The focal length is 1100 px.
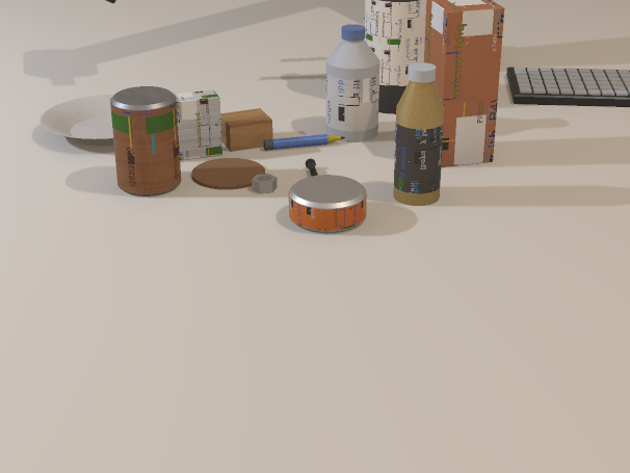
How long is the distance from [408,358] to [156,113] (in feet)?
1.45

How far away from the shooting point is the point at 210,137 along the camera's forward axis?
53.50 inches

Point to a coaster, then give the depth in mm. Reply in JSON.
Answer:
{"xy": [227, 173], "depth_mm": 1314}

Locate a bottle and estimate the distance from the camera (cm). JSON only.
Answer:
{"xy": [419, 138], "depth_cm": 120.3}

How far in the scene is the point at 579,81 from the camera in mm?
1580

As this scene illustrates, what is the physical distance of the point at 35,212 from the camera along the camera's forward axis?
1.23 metres

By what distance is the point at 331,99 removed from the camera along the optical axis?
140.3 centimetres

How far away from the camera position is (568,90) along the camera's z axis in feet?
5.06

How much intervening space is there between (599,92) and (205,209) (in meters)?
0.63

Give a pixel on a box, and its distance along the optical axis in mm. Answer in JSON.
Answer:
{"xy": [466, 73], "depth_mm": 1292}

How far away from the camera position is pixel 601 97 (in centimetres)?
153.0

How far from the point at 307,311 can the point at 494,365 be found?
186mm

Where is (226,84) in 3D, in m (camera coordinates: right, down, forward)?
(-0.131, -0.224, 1.622)

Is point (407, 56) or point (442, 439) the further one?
point (407, 56)

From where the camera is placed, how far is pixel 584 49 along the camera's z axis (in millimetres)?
1781

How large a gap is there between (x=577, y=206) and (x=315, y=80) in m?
0.54

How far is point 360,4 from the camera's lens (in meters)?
2.04

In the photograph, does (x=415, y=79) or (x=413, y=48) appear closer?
(x=415, y=79)

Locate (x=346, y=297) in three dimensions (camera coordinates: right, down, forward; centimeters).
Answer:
(3.0, 5.9, 105.2)

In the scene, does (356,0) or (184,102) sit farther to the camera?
(356,0)
